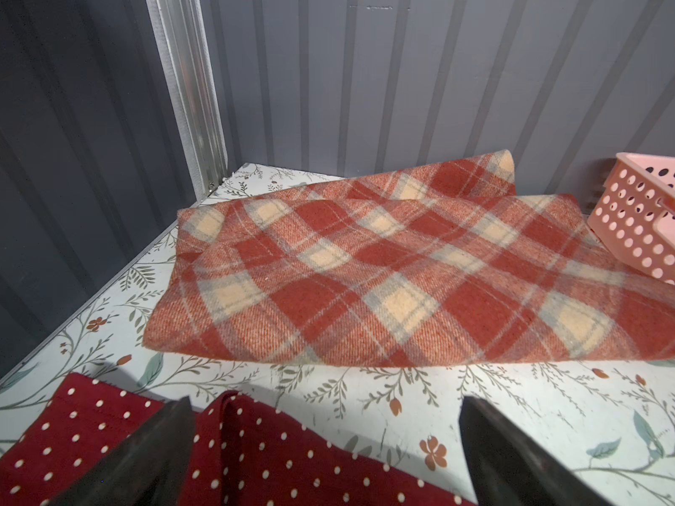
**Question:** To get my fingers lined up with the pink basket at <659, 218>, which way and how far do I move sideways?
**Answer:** right 12.5 in

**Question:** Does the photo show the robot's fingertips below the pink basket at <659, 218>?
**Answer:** yes

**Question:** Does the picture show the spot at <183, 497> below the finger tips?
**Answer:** yes

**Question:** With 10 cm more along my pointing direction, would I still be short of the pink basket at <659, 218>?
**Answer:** yes

